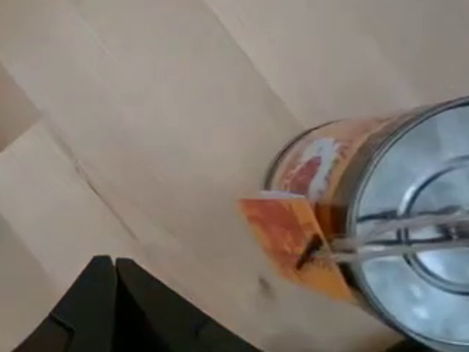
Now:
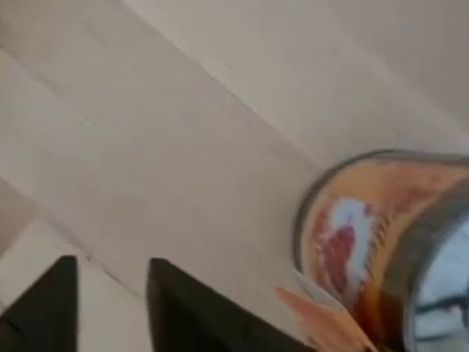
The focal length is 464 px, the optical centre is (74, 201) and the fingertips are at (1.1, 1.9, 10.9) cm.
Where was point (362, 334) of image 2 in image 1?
[312, 227]
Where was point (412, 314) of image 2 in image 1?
[354, 212]
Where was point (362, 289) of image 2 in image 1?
[318, 199]
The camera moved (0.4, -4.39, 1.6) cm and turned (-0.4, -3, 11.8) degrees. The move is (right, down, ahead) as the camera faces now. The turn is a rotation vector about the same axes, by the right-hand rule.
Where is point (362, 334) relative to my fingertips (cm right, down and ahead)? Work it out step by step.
In image 1: (312, 227)
Lens distortion: small
Corrected for the turn = (312, 227) rotated by (0.4, 3, -11.8) degrees = (343, 171)
Shift in y = 171 - 334 = -163 px
Pixels from centre = 171 - 201 = -30 px
Depth = (focal length * move down - pixels from centre * move ahead) / shift = (464 * (-4.39) - (-30) * 1.6) / (-163) = (-2036.96 - (-48)) / (-163) = -1988.96 / (-163) = 12.2 cm
Right of the camera = (x - centre x) * depth / focal length = (362 - 74) * 12.2 / 464 = 7.6 cm
Down from the camera = (y - centre y) * depth / focal length = (334 - 201) * 12.2 / 464 = 3.5 cm
From the fingertips = (right, down, depth) - fingertips = (7.6, 3.5, 12.2) - (1.1, 1.9, 10.9) = (6.5, 1.6, 1.3) cm
Between the fingers? no
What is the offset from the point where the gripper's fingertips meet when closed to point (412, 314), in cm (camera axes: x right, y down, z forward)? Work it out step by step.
In image 1: (354, 212)
Lens distortion: small
Corrected for the turn = (354, 212) rotated by (0.4, 3, -11.8) degrees = (384, 147)
Shift in y = 147 - 314 = -167 px
Pixels from centre = 147 - 201 = -54 px
Depth = (focal length * move down - pixels from centre * move ahead) / shift = (464 * (-4.39) - (-54) * 1.6) / (-167) = (-2036.96 - (-86.4)) / (-167) = -1950.56 / (-167) = 11.7 cm
Right of the camera = (x - centre x) * depth / focal length = (412 - 74) * 11.7 / 464 = 8.5 cm
Down from the camera = (y - centre y) * depth / focal length = (314 - 201) * 11.7 / 464 = 2.8 cm
From the fingertips = (right, down, depth) - fingertips = (8.5, 2.8, 11.7) - (1.1, 1.9, 10.9) = (7.4, 0.9, 0.8) cm
Between the fingers? no
